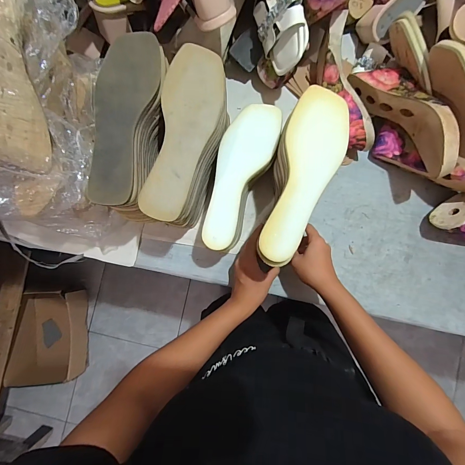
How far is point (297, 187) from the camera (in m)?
0.37
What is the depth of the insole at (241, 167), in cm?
43.4
